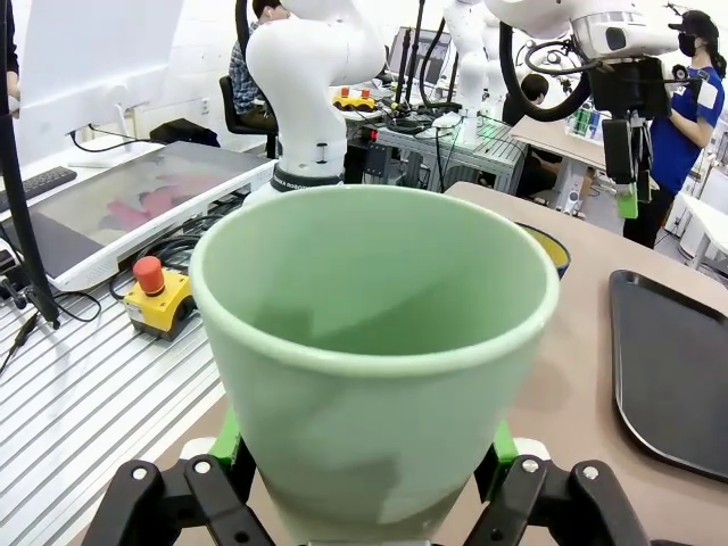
> What's the as-the-crow-flies distance from pixel (391,296) to the tumbler at (375,340)?
1.7 cm.
> At what distance from the camera does the tumbler at (375,340) appear?
A. 13.7 cm
B. 9.0 cm
C. 20.7 cm
D. 31.4 cm
A
> How far is pixel (407,174) from where the picture was taken?
A. 200.7 cm
B. 425.4 cm
A
> closest to cam between pixel (49,243) and pixel (259,367)?
A. pixel (259,367)
B. pixel (49,243)
A
> Please report the distance between the lens and pixel (253,140).
A. 327.9 cm
B. 211.1 cm
A
> depth from camera for pixel (673,71)
A. 27.4 cm
B. 17.2 cm
A
> depth of pixel (391,296)
A. 13.0 cm
B. 3.2 cm
C. 6.4 cm
D. 26.2 cm
A
